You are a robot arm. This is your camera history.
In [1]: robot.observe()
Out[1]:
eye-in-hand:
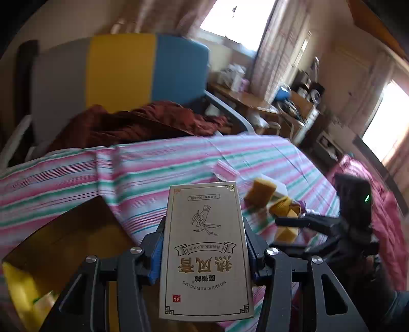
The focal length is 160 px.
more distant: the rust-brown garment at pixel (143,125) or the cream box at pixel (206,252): rust-brown garment
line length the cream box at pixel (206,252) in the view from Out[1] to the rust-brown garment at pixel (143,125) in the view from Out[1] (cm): 51
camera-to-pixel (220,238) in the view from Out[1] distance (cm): 9
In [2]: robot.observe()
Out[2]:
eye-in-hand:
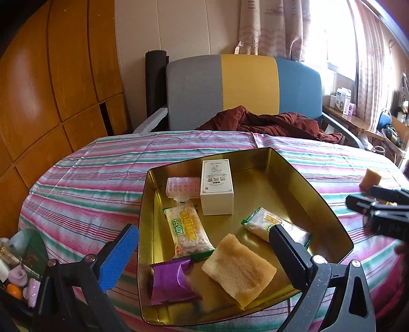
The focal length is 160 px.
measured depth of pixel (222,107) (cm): 95
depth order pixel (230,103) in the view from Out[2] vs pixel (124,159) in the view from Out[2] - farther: pixel (230,103) in the view from Out[2]
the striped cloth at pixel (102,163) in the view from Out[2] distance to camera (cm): 46
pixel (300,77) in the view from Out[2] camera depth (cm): 77
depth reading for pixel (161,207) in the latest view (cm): 30
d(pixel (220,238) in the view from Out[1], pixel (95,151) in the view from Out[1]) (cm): 41
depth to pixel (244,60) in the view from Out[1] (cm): 121
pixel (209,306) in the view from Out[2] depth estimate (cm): 15
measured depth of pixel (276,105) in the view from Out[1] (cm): 167
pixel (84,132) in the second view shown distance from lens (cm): 78
